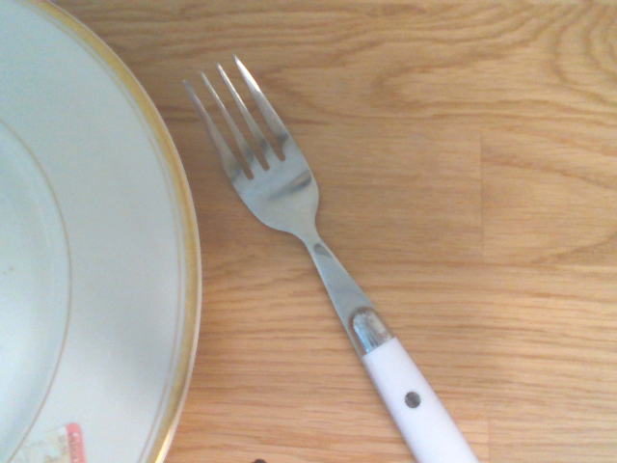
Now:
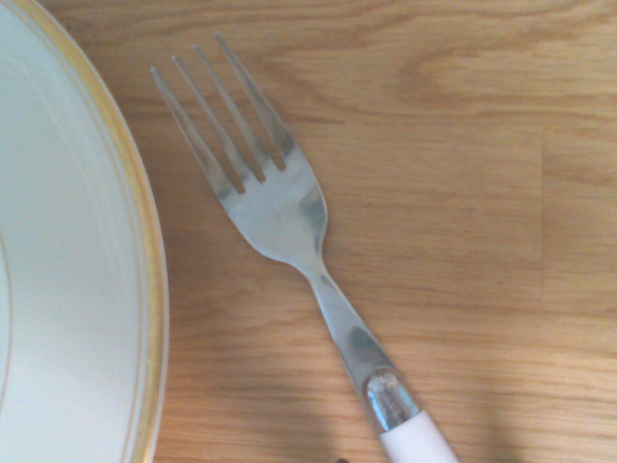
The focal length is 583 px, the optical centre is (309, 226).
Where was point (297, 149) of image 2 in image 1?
[294, 144]
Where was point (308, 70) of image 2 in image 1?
[300, 84]
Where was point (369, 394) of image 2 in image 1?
[354, 326]
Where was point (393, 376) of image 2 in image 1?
[372, 312]
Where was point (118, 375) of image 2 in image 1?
[163, 312]
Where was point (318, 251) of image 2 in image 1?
[312, 223]
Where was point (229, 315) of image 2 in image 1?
[243, 275]
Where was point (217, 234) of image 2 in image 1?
[231, 212]
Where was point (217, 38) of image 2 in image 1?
[228, 59]
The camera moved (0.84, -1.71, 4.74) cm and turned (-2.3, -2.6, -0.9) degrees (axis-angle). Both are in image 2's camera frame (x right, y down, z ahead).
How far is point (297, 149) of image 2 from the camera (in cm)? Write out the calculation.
Same point in image 1: (294, 144)
Lens distortion: small
Corrected for the turn = (294, 144) rotated by (2.3, 2.6, 0.9) degrees = (322, 120)
Disparity in y = 120 − 149 = -29 px
Pixels from centre = 120 − 226 = -106 px
Depth = (focal length × move down − pixels from centre × move ahead) ÷ disparity = (583 × (-1.71) − (-106) × 4.74) ÷ (-29) = (-996.93 − (-502.44)) ÷ (-29) = -494.49 ÷ (-29) = 17.1 cm
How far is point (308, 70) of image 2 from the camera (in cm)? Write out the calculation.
Same point in image 1: (300, 84)
Lens distortion: small
Corrected for the turn = (300, 84) rotated by (2.3, 2.6, 0.9) degrees = (329, 59)
Disparity in x = 329 − 308 = 21 px
Pixels from centre = 329 − 309 = 20 px
Depth = (focal length × move right − pixels from centre × move ahead) ÷ disparity = (583 × 0.84 − 20 × 4.74) ÷ 21 = (489.72 − 94.8) ÷ 21 = 394.92 ÷ 21 = 18.8 cm
